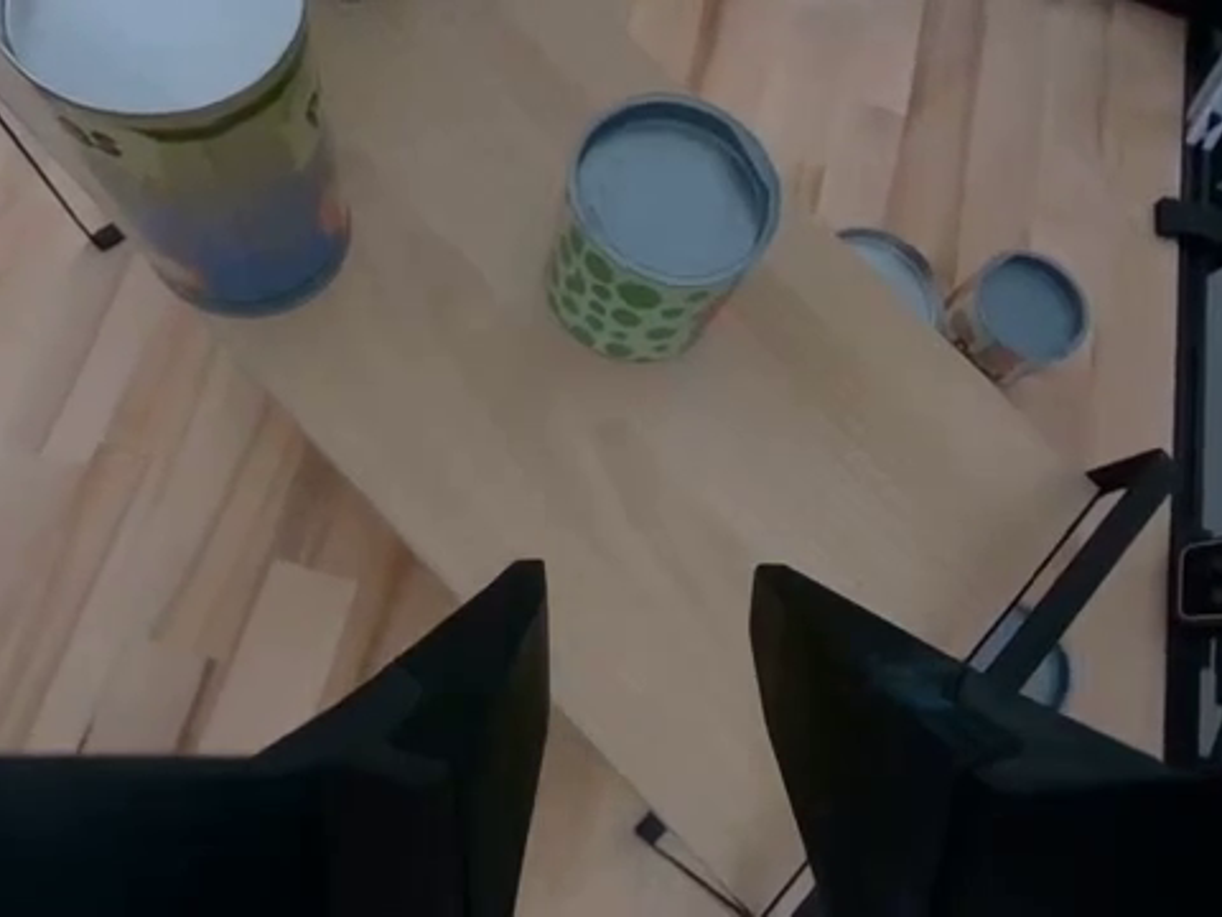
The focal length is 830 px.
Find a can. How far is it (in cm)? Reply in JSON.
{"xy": [673, 179], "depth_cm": 24.6}
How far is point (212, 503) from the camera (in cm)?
39.0
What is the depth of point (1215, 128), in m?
0.56
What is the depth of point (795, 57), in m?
0.52
